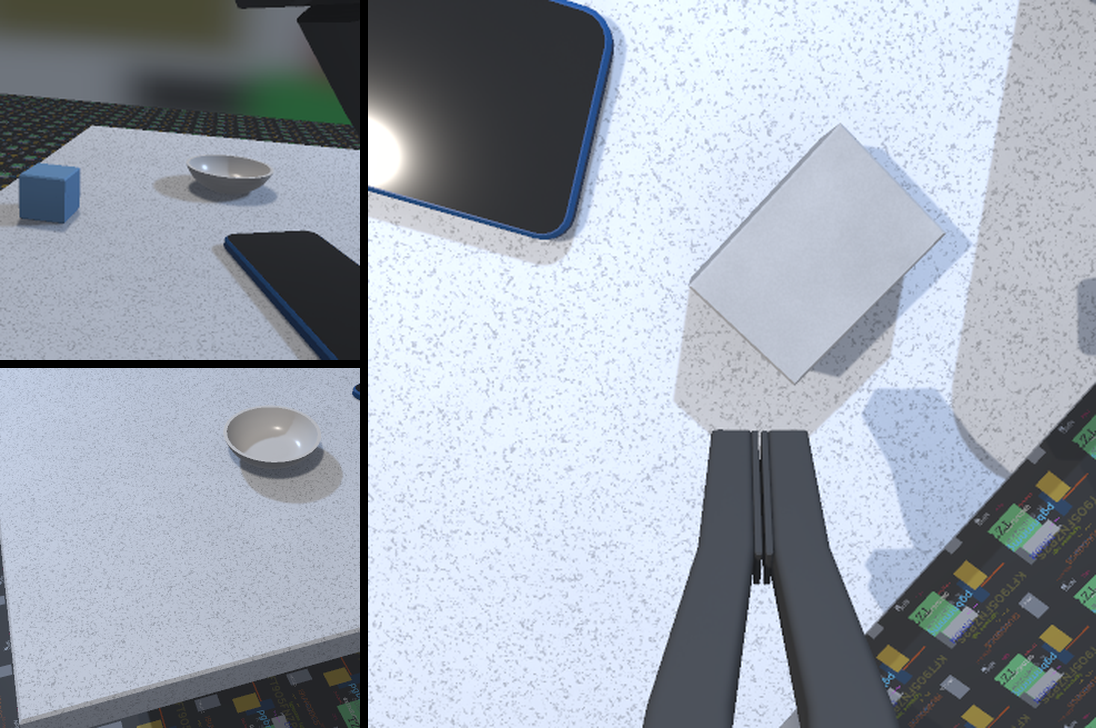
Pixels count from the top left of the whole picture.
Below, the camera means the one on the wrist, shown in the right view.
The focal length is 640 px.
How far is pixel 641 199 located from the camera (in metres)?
0.22

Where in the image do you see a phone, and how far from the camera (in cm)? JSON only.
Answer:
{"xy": [427, 101], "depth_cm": 20.1}

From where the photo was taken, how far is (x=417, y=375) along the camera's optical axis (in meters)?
0.23

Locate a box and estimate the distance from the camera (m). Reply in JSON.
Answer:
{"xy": [815, 253], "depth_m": 0.191}

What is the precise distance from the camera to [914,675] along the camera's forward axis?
1.00 meters

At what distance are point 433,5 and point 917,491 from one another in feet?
0.77

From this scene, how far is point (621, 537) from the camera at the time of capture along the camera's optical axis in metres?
0.24

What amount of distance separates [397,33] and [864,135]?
0.15m

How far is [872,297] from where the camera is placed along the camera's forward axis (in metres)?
0.19

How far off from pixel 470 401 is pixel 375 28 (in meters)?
0.12

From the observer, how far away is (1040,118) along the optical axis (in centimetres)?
21.8

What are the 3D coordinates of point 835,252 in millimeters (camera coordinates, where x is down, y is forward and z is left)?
(-33, 191, -31)

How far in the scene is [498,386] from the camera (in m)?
0.23

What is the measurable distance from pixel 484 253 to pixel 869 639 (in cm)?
94.4

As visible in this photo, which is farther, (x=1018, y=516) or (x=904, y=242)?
(x=1018, y=516)

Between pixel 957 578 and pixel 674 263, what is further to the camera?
pixel 957 578

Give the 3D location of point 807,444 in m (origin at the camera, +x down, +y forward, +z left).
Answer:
(0.017, 0.135, -0.016)

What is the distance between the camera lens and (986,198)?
0.731 ft
